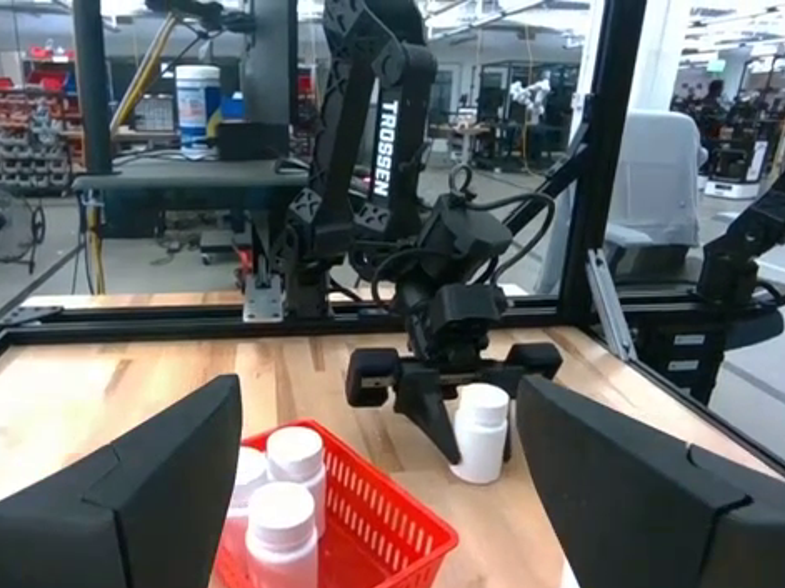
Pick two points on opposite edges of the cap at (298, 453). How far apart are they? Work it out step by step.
Physical span ≈ 3.4 cm
Opposite edges: (267, 453), (322, 453)
Span in pixels = 322 − 267 = 55 px
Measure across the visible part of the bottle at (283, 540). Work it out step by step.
Physical span ≈ 3.7 cm
Opposite edges: (245, 540), (315, 540)
Span in pixels = 315 − 245 = 70 px
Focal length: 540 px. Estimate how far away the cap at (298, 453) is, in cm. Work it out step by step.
Depth = focal length × physical span ÷ span in pixels = 540 × 3.4 ÷ 55 = 33.4 cm
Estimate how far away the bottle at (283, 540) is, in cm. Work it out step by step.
Depth = focal length × physical span ÷ span in pixels = 540 × 3.7 ÷ 70 = 28.5 cm
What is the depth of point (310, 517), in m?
0.285
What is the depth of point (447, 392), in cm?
49.2
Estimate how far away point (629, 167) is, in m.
1.741
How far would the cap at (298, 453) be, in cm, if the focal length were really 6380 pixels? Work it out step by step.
Depth = focal length × physical span ÷ span in pixels = 6380 × 3.4 ÷ 55 = 394.4 cm
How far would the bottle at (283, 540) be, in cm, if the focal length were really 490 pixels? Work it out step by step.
Depth = focal length × physical span ÷ span in pixels = 490 × 3.7 ÷ 70 = 25.9 cm
